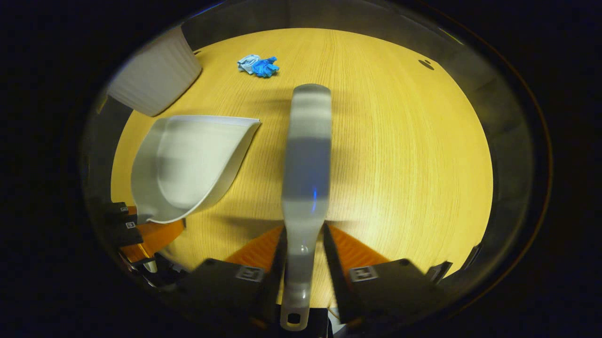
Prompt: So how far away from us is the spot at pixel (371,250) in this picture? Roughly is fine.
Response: 92mm.

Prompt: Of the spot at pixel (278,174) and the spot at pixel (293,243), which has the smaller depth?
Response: The spot at pixel (293,243).

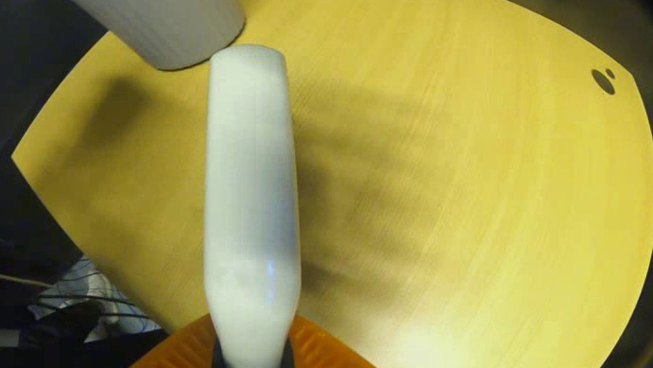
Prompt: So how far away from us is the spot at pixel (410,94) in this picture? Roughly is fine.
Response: 345mm.

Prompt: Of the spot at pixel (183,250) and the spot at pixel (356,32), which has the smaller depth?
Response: The spot at pixel (183,250).

